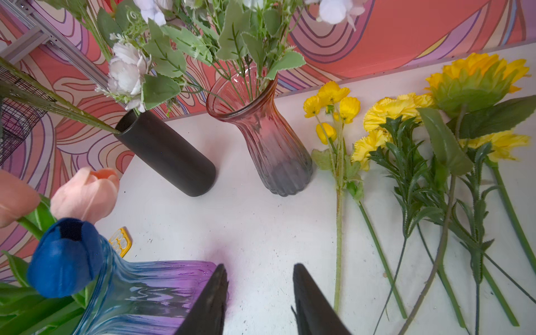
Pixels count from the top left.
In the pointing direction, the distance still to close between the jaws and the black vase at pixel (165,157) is 0.291 metres.
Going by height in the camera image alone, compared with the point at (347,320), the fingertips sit higher.
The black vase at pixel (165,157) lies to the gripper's left.
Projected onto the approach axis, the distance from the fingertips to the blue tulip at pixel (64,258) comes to 0.012 metres.
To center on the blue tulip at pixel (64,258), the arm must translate left.
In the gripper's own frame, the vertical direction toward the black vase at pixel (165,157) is down.
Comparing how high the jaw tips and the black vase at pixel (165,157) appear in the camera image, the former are lower.
